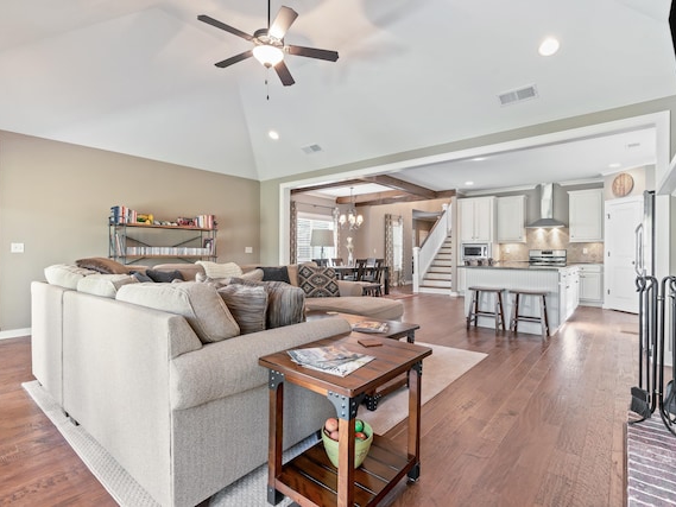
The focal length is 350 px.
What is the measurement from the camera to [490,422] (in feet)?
7.55

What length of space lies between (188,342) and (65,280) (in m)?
1.74

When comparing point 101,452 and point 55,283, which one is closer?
point 101,452

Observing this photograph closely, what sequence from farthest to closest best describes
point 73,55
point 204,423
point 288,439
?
point 73,55 > point 288,439 > point 204,423

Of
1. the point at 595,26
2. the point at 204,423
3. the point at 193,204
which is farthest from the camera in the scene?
the point at 193,204

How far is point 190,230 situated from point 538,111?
573 centimetres

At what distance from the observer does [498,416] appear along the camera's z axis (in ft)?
7.84

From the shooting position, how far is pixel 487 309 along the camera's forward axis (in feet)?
17.3

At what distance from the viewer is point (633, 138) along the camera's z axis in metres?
5.05

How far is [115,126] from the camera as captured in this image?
5075mm

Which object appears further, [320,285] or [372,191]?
[372,191]

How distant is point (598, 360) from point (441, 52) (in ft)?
11.9

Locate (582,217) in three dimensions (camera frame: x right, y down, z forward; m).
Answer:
(5.22, -0.76, 7.48)

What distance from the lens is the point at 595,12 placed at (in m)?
3.00

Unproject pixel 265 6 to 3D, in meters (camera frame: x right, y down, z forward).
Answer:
(-0.71, -2.42, 3.44)

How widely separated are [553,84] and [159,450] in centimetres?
456

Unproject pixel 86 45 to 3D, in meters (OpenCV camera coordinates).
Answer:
(-2.74, -2.26, 3.83)

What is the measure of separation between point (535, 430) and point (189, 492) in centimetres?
200

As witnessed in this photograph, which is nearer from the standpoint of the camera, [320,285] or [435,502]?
[435,502]

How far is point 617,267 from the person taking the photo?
262 inches

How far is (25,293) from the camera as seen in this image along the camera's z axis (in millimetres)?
4698

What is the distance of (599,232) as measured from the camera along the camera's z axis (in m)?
7.27

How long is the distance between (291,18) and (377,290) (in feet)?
19.2
